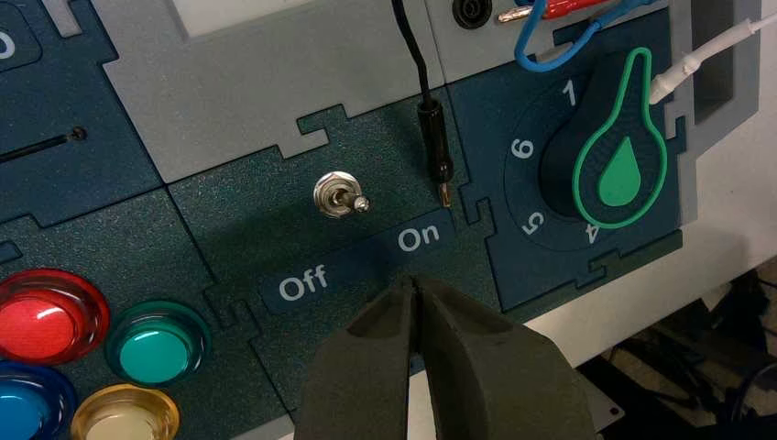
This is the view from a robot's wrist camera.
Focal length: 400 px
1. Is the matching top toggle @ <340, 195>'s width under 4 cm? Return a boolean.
true
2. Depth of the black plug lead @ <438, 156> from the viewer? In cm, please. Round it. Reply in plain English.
In camera coordinates, the black plug lead @ <438, 156> has a depth of 13 cm.
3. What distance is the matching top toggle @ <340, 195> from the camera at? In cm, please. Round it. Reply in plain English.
Relative to the camera, the matching top toggle @ <340, 195> sits at a depth of 14 cm.
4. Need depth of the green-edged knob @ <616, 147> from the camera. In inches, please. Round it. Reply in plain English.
The green-edged knob @ <616, 147> appears at a camera distance of 6 in.
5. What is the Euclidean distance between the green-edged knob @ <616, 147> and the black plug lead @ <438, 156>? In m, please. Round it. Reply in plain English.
The actual distance between the green-edged knob @ <616, 147> and the black plug lead @ <438, 156> is close to 0.07 m.
